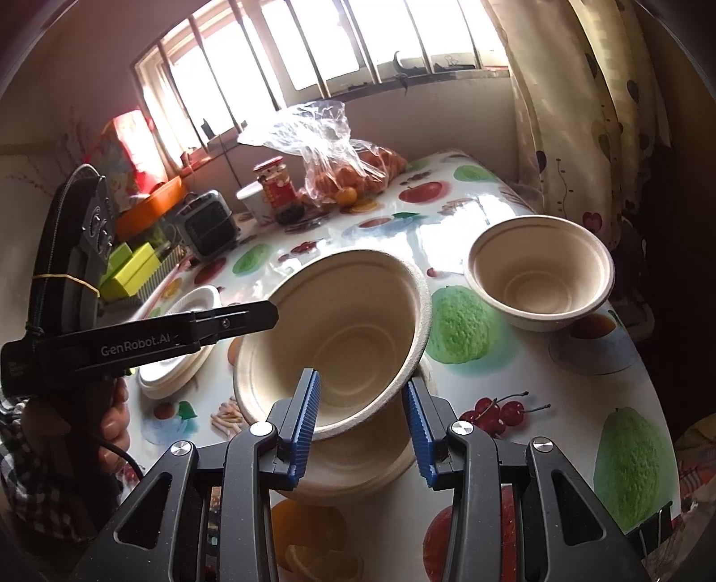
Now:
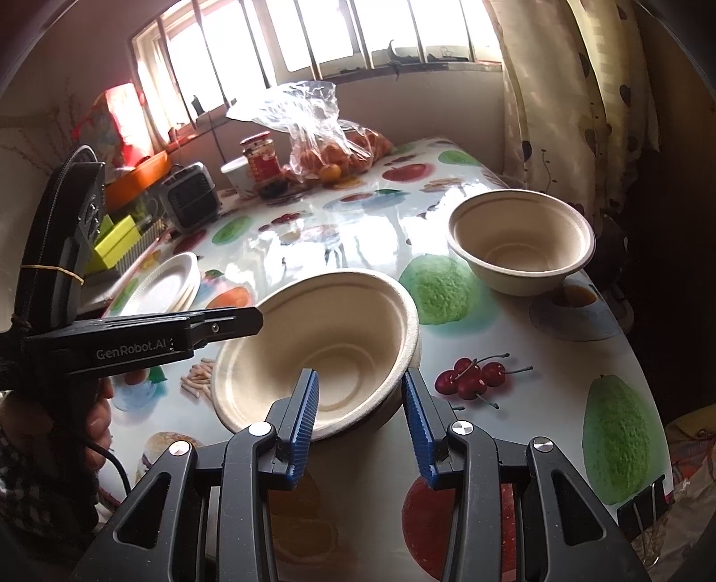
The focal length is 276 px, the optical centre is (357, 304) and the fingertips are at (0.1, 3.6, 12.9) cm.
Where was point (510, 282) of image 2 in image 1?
[531, 323]
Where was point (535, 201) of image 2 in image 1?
[556, 227]
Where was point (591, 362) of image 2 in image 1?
[607, 396]
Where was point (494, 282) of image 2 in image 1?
[514, 321]
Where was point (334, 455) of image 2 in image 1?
[361, 499]
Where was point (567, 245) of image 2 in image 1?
[587, 274]
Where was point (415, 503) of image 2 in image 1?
[435, 536]
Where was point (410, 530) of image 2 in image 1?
[429, 560]
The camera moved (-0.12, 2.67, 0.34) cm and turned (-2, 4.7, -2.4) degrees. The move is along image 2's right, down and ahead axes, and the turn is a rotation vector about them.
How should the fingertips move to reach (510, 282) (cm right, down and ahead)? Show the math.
Match in image 1: (531, 323)
Lens distortion: too large to triangulate
Depth ≈ 16.8 cm
Right of the camera ≈ 10.5 cm
Down from the camera ≈ -1.5 cm
Offset = (right, down, depth) − fingertips = (10.5, -1.5, 16.8) − (0.1, 3.6, 12.9) = (10.4, -5.1, 3.9) cm
Between the fingers? no
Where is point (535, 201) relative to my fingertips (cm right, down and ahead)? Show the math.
Match in image 1: (556, 227)
Lens distortion: too large to triangulate
Depth ≈ 21.1 cm
Right of the camera ≈ 17.2 cm
Down from the camera ≈ -9.9 cm
Offset = (right, down, depth) − fingertips = (17.2, -9.9, 21.1) − (0.1, 3.6, 12.9) = (17.1, -13.5, 8.2) cm
Between the fingers? no
